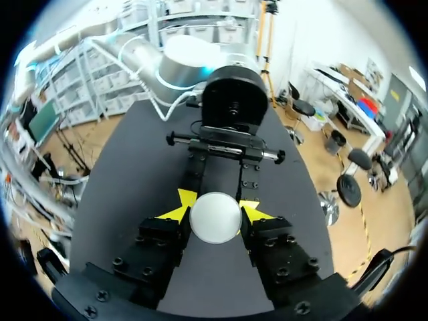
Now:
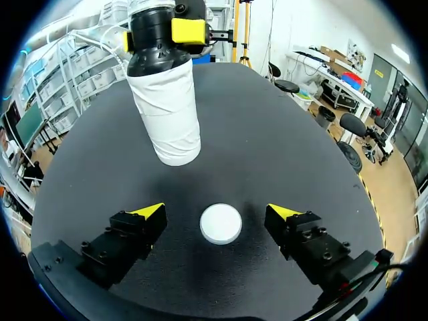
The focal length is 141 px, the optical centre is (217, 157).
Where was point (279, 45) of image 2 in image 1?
[300, 60]
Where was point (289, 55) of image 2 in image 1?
[309, 73]
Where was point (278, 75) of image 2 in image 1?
[297, 97]
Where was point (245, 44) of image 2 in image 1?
[266, 57]
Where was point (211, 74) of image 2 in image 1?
hidden
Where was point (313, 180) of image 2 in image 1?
hidden
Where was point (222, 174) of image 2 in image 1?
[239, 246]
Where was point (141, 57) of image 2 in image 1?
moved
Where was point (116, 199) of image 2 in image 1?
hidden
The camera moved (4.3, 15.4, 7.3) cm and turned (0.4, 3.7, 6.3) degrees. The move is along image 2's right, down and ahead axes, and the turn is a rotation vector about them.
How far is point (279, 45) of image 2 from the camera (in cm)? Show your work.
In image 1: (300, 60)
Lens distortion: too large to triangulate
Estimated depth ≈ 165.3 cm
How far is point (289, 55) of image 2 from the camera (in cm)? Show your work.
In image 1: (309, 73)
Lens distortion: too large to triangulate
Estimated depth ≈ 157.4 cm
